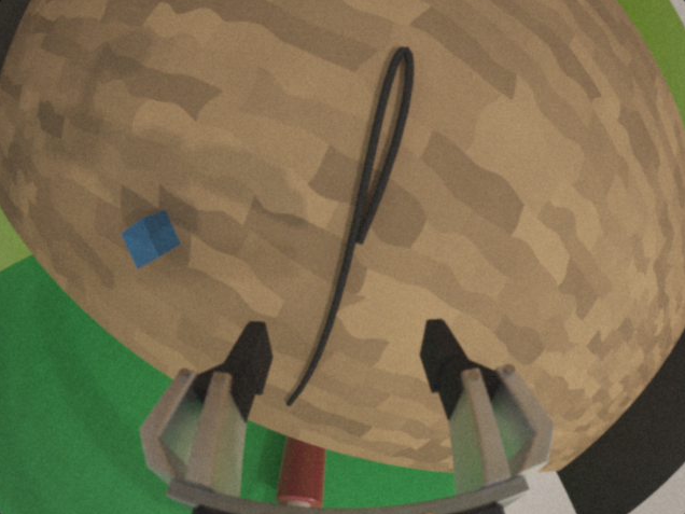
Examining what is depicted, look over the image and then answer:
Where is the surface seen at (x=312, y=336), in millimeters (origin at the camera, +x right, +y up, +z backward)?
(-25, -68, -219)

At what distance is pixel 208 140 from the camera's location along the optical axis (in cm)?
16.4

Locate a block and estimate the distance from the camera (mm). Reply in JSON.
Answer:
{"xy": [150, 238], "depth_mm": 158}

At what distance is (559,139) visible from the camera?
0.16 m

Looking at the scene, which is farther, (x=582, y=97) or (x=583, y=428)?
(x=583, y=428)

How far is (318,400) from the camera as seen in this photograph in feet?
0.81

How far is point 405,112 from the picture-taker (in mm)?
153

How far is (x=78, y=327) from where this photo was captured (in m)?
0.39

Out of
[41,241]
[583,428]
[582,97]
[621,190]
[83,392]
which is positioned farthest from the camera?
[583,428]

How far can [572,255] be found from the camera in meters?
0.19

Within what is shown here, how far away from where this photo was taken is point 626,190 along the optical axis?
0.17 meters

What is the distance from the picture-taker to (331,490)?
0.45 m

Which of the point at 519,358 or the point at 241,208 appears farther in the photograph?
the point at 519,358

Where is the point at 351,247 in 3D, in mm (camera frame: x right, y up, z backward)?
(6, 7, -185)

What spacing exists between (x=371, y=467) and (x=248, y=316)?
2.096 ft

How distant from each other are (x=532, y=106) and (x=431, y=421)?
34.0 centimetres

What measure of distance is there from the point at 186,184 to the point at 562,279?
0.35 m

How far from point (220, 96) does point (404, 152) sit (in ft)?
0.45
